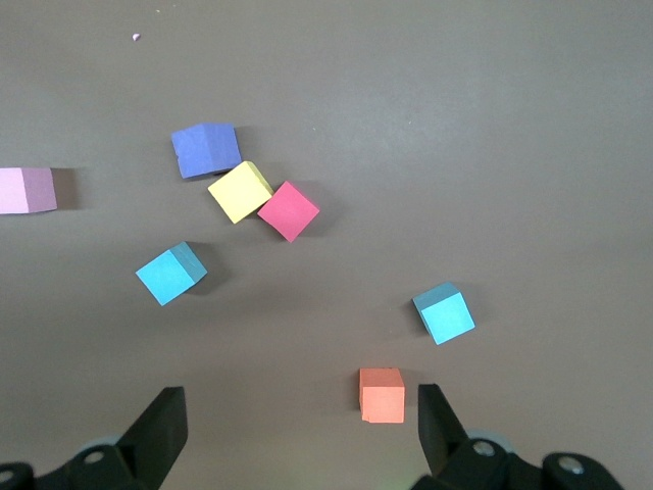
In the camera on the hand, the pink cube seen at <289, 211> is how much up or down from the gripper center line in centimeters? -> A correction of 6.3 centimetres up.
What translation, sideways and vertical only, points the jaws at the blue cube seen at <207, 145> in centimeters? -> Slide 13.9 centimetres to the left and 14.8 centimetres up.
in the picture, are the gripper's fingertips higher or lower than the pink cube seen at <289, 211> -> In the picture, the gripper's fingertips appear lower than the pink cube seen at <289, 211>.
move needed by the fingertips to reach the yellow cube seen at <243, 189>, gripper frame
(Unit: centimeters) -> The yellow cube seen at <243, 189> is 9.8 centimetres to the left, 9.3 centimetres up and 36.9 centimetres forward.
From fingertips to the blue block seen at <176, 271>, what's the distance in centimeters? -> Distance is 41.8 centimetres.
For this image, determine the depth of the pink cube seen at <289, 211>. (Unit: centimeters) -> About 53.0 centimetres from the camera.
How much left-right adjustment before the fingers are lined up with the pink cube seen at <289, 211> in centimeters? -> Maybe 3.9 centimetres to the left.
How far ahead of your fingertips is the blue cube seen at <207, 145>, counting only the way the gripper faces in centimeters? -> The blue cube seen at <207, 145>: 35.3 centimetres.
